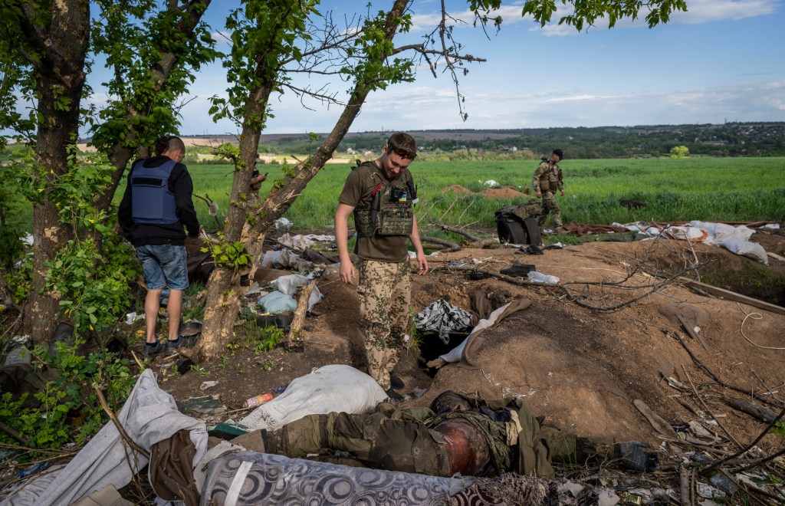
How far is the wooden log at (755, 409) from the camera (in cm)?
386.4
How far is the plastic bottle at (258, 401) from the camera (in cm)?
374.8
